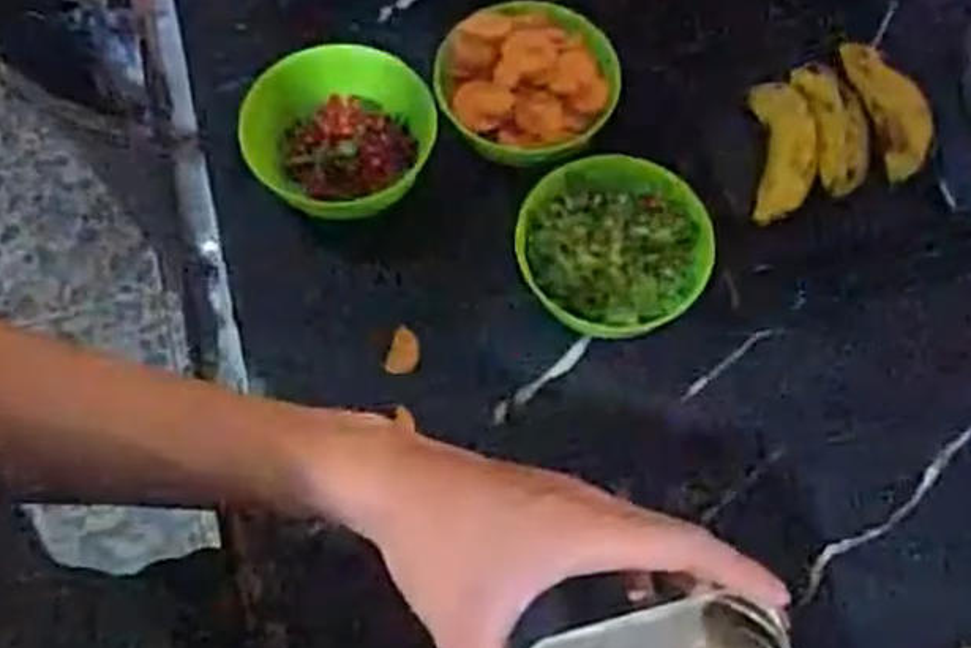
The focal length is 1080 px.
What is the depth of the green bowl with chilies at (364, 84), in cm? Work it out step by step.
Edge pixels: (236, 132), (438, 132)
Actual span ≈ 12.3 cm
Span in pixels = 438 - 236 = 202 px
Distance = focal length · actual span / span in pixels = 1080 · 12.3 / 202 = 65.8 cm
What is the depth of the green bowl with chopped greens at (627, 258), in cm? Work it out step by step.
Edge pixels: (514, 246), (716, 246)
Actual span ≈ 12.0 cm
Span in pixels = 716 - 514 = 202 px
Distance = focal length · actual span / span in pixels = 1080 · 12.0 / 202 = 64.2 cm
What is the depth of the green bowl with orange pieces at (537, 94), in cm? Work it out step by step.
Edge pixels: (432, 83), (620, 83)
Actual span ≈ 11.6 cm
Span in pixels = 620 - 432 = 188 px
Distance = focal length · actual span / span in pixels = 1080 · 11.6 / 188 = 66.6 cm
